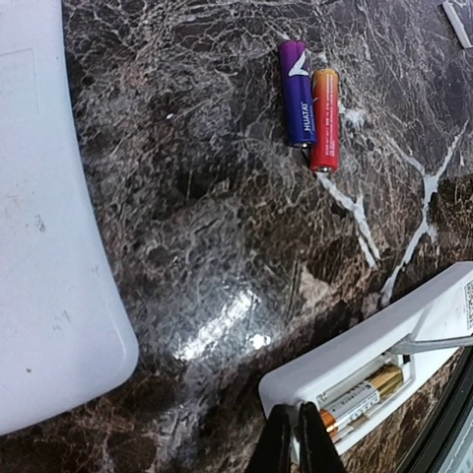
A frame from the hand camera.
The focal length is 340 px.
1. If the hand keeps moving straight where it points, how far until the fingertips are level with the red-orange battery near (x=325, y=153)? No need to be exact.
0.06 m.
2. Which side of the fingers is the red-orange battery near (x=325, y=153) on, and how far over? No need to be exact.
Right 0.01 m.
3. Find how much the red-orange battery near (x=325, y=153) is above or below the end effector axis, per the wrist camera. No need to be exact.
Up 0.07 m.
